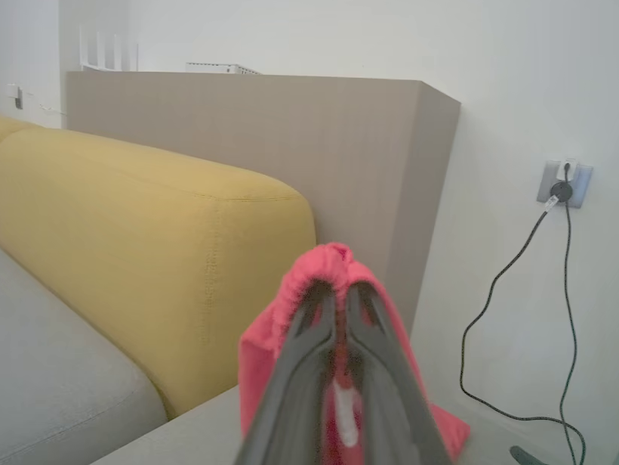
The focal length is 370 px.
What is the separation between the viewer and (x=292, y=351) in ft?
0.25

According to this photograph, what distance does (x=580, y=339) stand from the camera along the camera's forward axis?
73.6 cm

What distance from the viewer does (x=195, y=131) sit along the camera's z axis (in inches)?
42.65

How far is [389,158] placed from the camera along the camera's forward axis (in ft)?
2.36

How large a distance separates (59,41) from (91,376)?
1481 mm

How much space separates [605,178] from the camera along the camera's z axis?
27.10 inches

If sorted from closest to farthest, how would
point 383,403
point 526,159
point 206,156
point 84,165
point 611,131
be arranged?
point 383,403
point 611,131
point 526,159
point 84,165
point 206,156

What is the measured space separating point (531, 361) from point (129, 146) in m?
1.09

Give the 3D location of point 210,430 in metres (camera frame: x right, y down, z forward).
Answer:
(-0.131, 0.265, 0.489)

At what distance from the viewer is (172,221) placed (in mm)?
646

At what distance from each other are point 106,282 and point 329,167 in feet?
1.71

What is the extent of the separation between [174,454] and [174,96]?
3.203 ft

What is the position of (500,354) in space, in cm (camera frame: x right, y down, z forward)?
(46.2, 29.5, 84.7)

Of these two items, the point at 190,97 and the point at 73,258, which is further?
the point at 190,97

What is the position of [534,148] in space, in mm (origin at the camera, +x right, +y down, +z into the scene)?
(485, -182, 764)

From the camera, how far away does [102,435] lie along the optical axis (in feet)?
1.80

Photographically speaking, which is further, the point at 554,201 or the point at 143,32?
the point at 143,32

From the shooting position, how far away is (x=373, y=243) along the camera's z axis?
76.3 centimetres

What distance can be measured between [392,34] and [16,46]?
185.7 cm

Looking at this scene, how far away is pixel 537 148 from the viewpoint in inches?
29.86

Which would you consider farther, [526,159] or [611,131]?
[526,159]

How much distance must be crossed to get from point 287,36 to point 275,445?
4.141 feet

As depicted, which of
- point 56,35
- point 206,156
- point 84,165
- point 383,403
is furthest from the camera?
point 56,35
